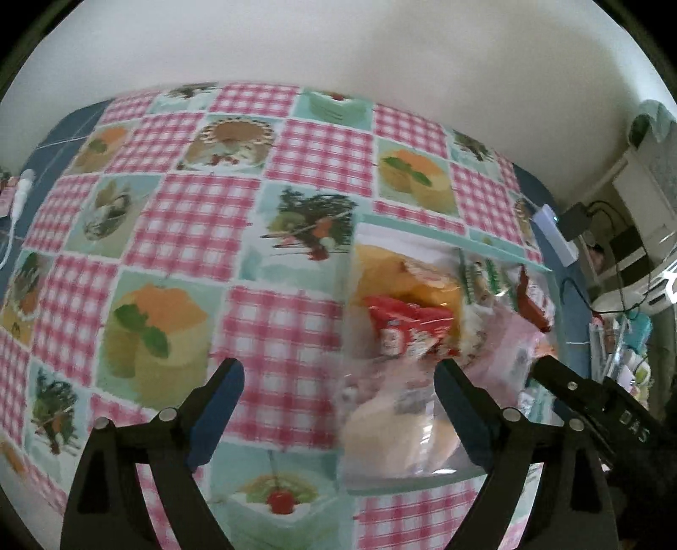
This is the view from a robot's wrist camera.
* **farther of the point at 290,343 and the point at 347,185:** The point at 347,185
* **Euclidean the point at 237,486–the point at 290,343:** 121 mm
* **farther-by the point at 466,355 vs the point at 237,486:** 51 mm
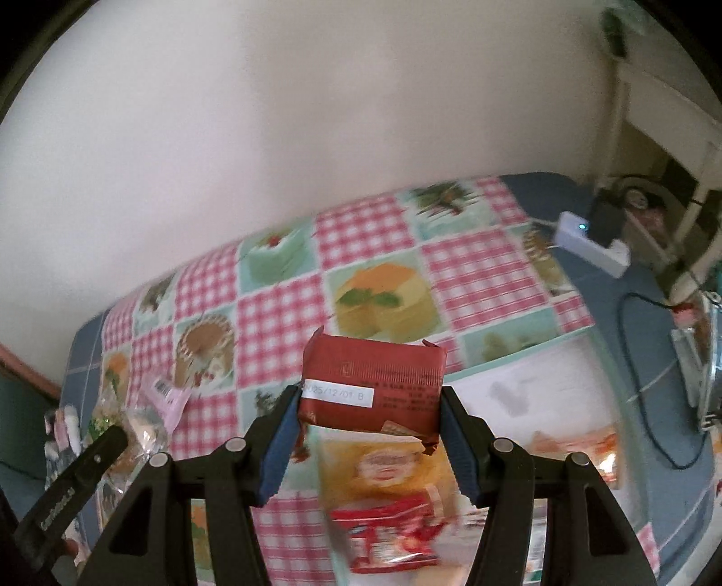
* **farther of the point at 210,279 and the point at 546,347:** The point at 210,279
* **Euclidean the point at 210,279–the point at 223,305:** 55 mm
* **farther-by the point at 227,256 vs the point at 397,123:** 64 mm
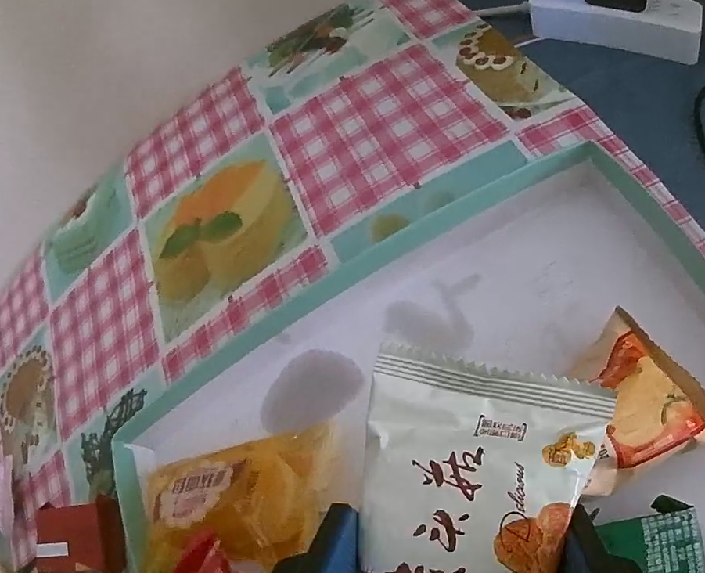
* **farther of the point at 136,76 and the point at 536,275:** The point at 136,76
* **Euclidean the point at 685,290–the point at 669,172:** 72 mm
